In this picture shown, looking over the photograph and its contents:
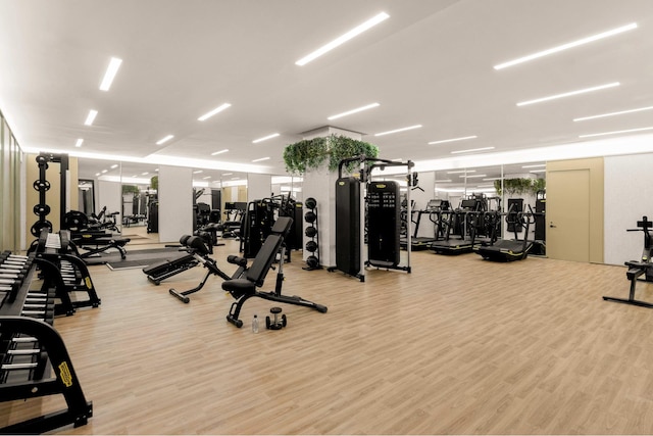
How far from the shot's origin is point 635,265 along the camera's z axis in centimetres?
447

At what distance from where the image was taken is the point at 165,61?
12.6ft

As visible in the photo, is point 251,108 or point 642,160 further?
point 642,160

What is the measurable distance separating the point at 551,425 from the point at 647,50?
4.01 metres

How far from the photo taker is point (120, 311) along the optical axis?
3936 millimetres

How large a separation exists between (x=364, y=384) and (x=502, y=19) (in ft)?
10.7

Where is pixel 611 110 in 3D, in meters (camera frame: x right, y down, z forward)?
(4.73, -1.78, 5.67)

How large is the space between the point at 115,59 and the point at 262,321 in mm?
3323

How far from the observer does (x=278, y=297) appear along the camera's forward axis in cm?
389

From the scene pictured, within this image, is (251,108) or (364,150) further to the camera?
(364,150)

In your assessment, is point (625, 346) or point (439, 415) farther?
point (625, 346)

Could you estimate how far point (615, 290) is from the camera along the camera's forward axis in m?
5.13

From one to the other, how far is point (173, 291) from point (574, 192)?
8911 mm

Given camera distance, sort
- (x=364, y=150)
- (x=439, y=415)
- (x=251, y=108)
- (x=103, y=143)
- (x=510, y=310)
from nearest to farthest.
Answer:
(x=439, y=415), (x=510, y=310), (x=251, y=108), (x=364, y=150), (x=103, y=143)

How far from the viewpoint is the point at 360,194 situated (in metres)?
5.77

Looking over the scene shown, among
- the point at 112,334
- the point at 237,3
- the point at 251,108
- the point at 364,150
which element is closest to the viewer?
the point at 237,3

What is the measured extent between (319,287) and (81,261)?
3.10 meters

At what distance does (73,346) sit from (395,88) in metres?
4.69

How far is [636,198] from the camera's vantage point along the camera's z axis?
7324mm

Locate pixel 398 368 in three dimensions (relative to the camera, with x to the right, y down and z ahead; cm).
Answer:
(55, 114, 259)

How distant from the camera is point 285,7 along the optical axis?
2.74 meters

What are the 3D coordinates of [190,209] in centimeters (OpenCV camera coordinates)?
(-470, -28, 1180)

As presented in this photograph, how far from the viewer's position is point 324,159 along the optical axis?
6.91m
